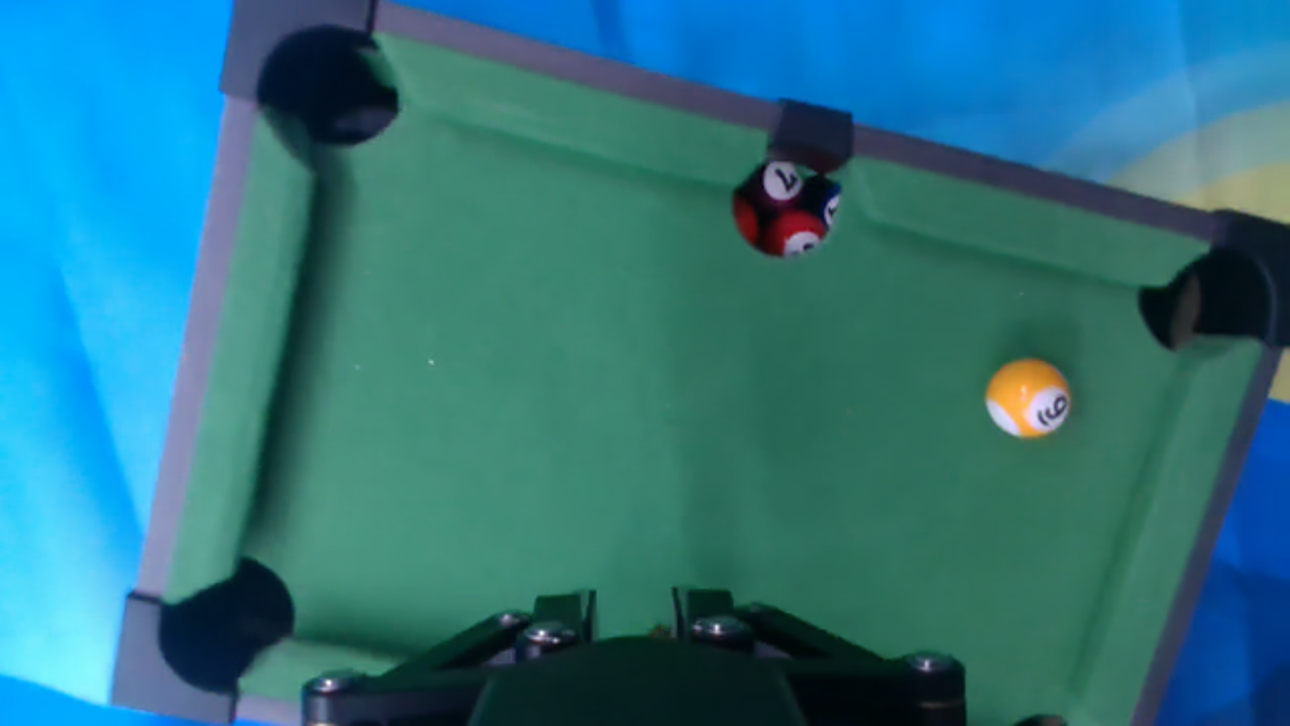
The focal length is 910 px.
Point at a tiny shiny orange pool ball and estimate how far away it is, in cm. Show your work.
Position in the image: (1028, 394)
Edge pixels: (1027, 359), (1027, 436)
Span in the image = 436 - 359 = 77 px
Real span ≈ 2.5 cm
Depth = focal length * real span / span in the image = 910 * 2.5 / 77 = 29.5 cm
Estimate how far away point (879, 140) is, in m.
0.284
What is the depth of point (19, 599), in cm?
35.5
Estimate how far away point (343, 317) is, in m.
0.294
